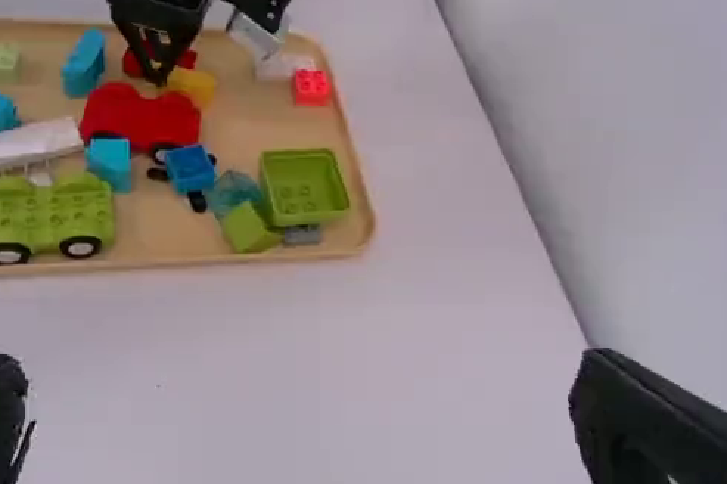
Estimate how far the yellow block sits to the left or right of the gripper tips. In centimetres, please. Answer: left 9.6 cm
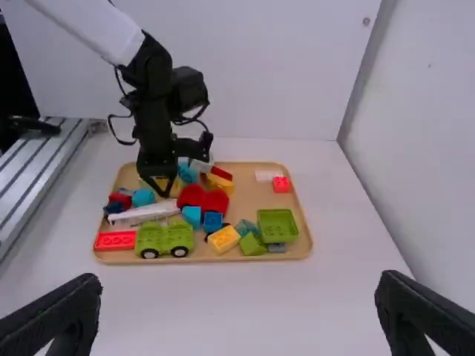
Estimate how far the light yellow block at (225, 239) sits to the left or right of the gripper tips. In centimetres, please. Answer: left 2.5 cm
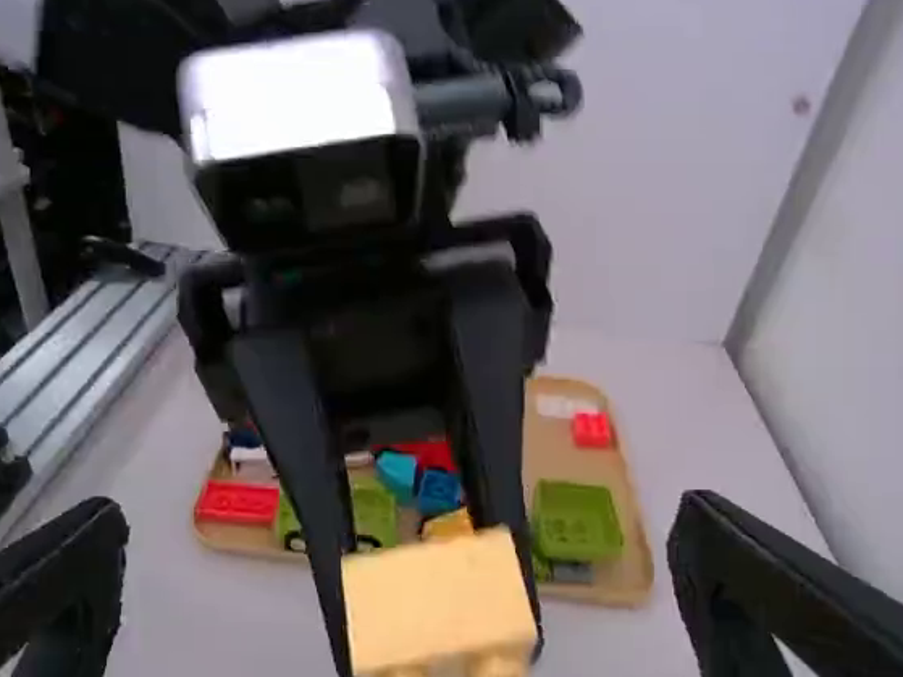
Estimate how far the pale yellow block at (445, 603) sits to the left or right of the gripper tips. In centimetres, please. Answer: right 0.8 cm
